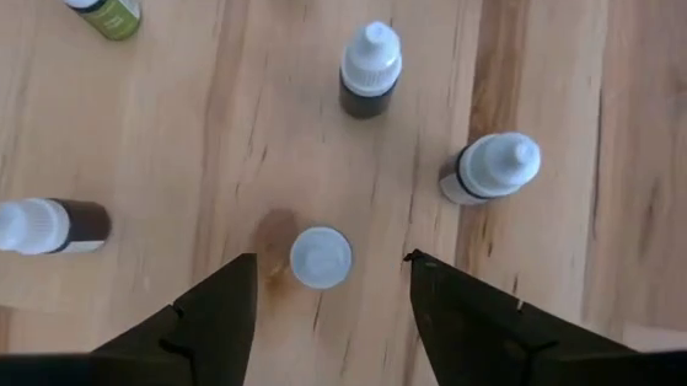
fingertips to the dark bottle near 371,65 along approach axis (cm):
2
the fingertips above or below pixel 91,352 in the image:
above
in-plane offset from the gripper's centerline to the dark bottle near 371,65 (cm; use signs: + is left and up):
-1, 5
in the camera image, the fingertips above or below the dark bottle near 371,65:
below
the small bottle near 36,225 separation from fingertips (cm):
9
